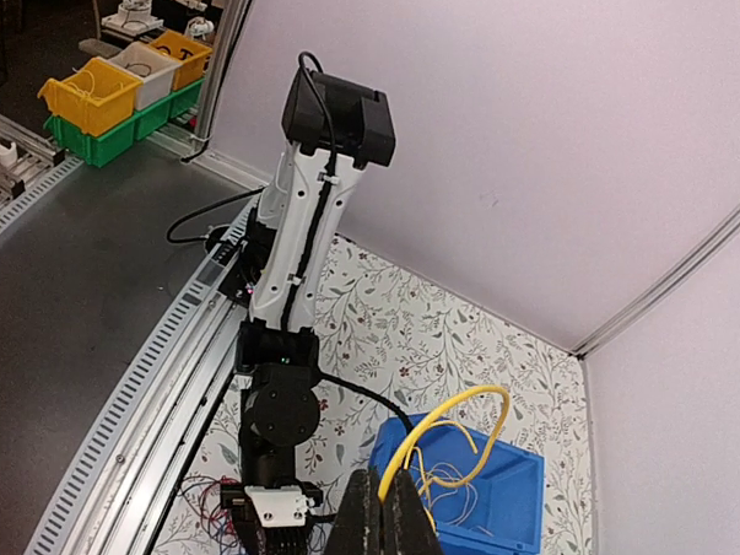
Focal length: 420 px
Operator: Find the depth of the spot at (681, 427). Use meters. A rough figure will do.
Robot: ~0.59 meters
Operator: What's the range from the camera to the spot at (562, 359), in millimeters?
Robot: ~894 millimeters
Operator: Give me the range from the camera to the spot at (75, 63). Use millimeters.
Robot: ~1718 millimeters
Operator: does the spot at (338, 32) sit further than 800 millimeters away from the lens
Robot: no
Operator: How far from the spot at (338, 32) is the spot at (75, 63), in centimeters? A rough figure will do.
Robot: ~208 centimeters
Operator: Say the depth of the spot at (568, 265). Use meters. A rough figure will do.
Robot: ~0.82 meters
